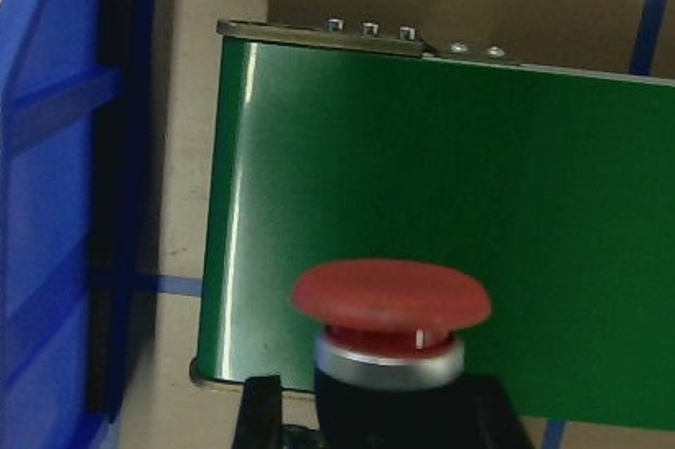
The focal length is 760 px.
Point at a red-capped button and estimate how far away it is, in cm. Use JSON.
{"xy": [372, 295], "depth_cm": 16.6}
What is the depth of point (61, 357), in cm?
36.4
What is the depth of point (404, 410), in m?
0.15
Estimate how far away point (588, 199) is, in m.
0.31
